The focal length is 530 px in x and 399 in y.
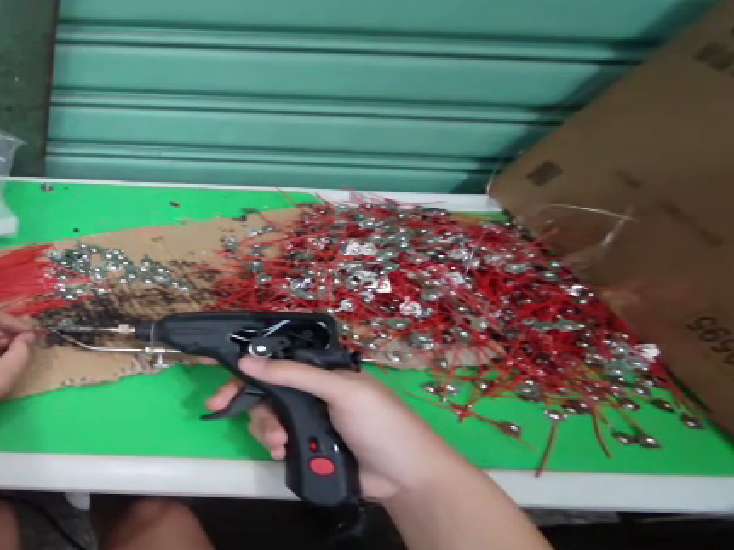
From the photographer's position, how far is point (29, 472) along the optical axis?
279mm

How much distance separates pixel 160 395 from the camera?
0.367m

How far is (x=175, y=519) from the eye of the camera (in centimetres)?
47.1

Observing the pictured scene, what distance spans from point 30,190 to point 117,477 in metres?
0.369

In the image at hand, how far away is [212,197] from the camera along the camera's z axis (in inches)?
22.63

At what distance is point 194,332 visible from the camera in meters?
0.356

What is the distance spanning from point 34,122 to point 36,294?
0.815 ft

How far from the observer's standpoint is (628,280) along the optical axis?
25.06 inches

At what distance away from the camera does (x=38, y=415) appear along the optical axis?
0.306 m

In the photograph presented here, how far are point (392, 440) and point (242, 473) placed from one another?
3.79 inches

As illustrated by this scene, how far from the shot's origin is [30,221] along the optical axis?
0.445m

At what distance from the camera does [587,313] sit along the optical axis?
2.030 feet

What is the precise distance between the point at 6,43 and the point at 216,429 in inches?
17.50

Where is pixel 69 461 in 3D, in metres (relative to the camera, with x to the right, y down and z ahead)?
(-0.157, 0.156, 0.297)

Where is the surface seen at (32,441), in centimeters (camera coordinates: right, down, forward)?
(-18.3, 14.3, 29.2)

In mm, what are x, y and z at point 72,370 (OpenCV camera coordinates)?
(-177, 89, 340)
